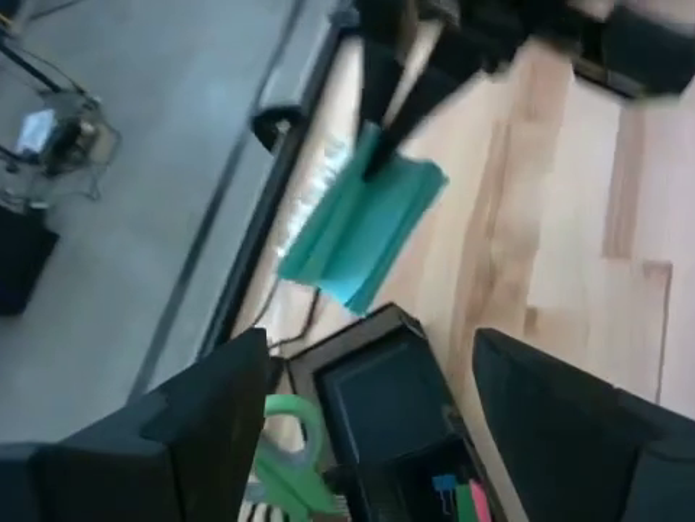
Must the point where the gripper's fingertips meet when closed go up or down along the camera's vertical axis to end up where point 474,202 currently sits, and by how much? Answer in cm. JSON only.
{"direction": "up", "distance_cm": 7.2}

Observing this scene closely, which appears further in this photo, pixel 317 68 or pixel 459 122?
pixel 317 68

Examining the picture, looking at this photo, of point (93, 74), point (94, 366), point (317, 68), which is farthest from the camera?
point (93, 74)

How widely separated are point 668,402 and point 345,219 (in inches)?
9.76

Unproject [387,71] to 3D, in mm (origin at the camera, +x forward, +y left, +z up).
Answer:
(216, -18, 87)

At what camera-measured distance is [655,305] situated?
1.105ft

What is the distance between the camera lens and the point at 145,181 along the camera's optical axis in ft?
7.31

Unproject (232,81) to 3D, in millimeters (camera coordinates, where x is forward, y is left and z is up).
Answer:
(2272, 567, 881)

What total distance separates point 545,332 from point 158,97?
2641mm

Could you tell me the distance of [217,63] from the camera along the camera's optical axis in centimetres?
240.7

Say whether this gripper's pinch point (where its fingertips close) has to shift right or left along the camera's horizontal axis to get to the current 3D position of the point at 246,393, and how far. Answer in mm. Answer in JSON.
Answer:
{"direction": "left", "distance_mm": 24}

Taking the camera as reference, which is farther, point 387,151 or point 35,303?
point 35,303

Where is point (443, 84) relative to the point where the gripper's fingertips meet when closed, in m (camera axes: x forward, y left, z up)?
(0.096, -0.036, 0.095)

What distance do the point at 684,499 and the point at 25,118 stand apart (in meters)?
3.49

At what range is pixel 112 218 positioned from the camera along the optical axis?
221.1cm

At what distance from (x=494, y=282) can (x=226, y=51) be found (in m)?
2.43

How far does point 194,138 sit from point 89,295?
862 millimetres

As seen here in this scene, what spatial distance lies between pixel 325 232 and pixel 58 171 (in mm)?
2972

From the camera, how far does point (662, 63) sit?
0.562 feet

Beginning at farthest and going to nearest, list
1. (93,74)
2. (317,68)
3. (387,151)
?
(93,74) → (317,68) → (387,151)

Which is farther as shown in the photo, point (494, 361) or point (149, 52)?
point (149, 52)

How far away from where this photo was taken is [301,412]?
239mm

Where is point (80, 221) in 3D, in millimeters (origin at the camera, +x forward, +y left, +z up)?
(2320, 1359, 203)

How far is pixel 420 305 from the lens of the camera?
0.41 metres

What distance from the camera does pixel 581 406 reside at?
0.227ft

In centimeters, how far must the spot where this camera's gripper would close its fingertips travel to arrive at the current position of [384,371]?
29.2

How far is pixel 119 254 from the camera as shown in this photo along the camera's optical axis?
2.06 m
